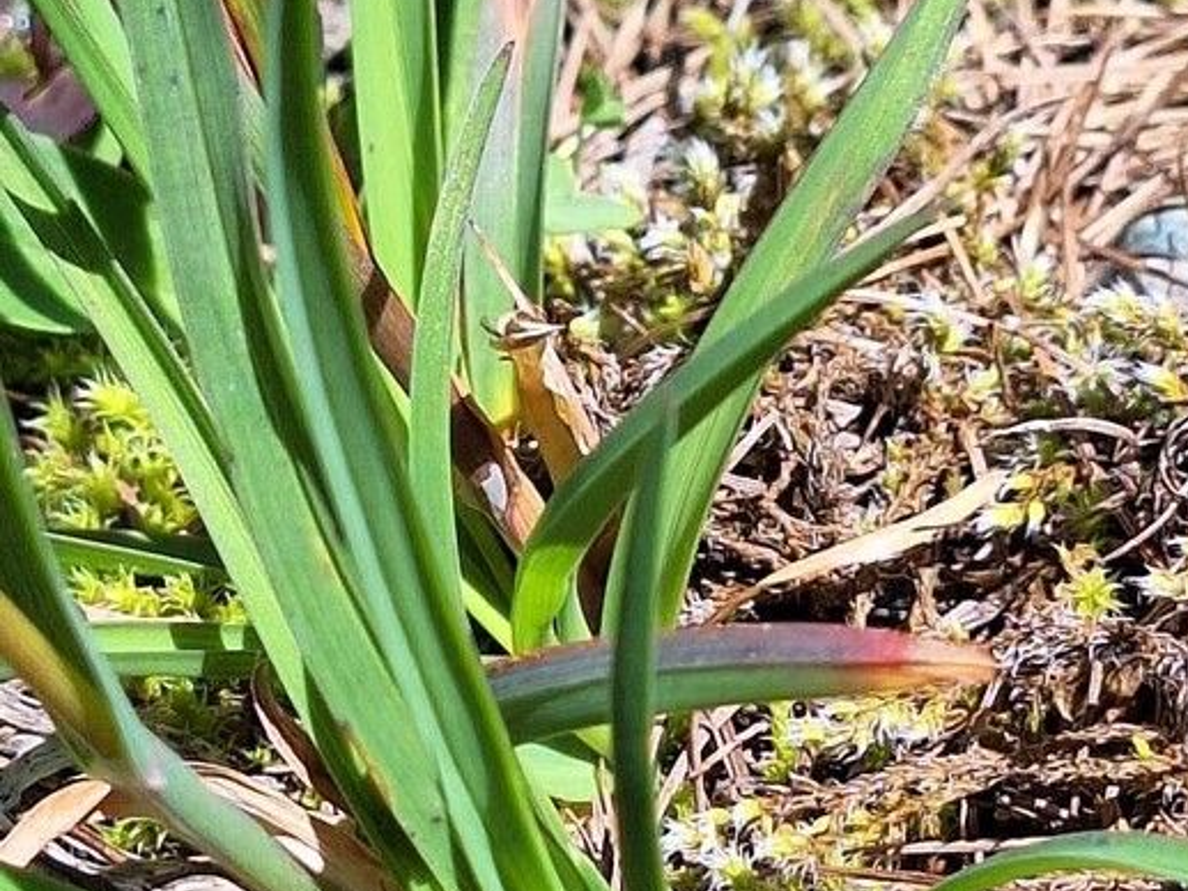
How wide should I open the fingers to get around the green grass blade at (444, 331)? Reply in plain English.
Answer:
roughly 0.4 centimeters
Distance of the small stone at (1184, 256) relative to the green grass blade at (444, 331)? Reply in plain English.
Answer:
About 11.8 centimeters, straight-line.
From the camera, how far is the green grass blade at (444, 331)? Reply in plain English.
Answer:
Estimated at 25.8 centimeters.
